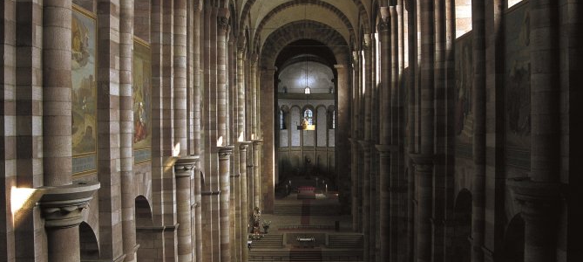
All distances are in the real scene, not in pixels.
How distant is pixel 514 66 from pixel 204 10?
49.2 feet

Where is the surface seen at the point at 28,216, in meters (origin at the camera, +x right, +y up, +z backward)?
(-4.11, -1.33, -8.39)

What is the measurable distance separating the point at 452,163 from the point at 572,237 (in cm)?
788

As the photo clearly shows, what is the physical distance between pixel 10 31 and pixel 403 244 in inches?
706

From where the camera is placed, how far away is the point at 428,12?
17145mm

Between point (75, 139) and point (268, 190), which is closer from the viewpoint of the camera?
point (75, 139)

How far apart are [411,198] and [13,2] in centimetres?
1520

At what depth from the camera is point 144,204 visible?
51.7 feet

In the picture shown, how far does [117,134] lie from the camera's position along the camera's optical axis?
12223 mm

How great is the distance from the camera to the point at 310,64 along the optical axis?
237 feet

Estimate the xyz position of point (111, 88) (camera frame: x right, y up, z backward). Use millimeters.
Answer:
(-4013, 941, -11931)

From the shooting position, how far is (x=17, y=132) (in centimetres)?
847

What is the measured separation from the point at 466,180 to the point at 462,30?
4.53 meters

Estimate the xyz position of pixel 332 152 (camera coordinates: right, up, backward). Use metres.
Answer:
(5.52, -2.87, -71.96)

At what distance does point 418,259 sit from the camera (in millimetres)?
17705

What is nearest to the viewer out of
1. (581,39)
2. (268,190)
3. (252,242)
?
(581,39)

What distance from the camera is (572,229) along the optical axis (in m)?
8.31

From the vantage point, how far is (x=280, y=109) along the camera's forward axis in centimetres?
7189

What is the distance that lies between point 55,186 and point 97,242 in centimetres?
303

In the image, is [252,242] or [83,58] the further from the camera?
[252,242]

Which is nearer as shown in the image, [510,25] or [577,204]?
[577,204]

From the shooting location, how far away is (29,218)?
8.41m

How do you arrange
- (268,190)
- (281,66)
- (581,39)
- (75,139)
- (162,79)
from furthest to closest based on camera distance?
(281,66)
(268,190)
(162,79)
(75,139)
(581,39)
